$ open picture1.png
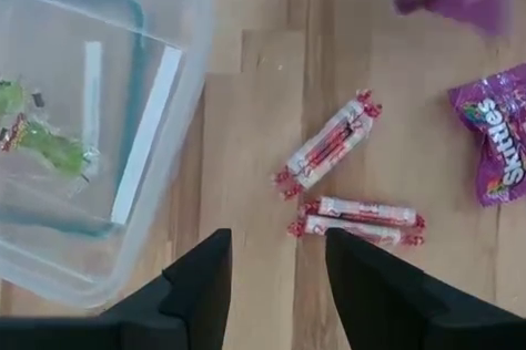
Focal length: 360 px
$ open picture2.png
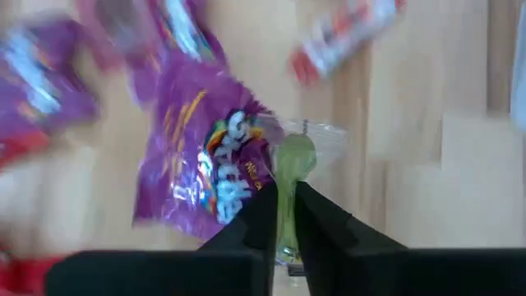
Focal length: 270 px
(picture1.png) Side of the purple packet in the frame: right.
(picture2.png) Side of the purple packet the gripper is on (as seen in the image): right
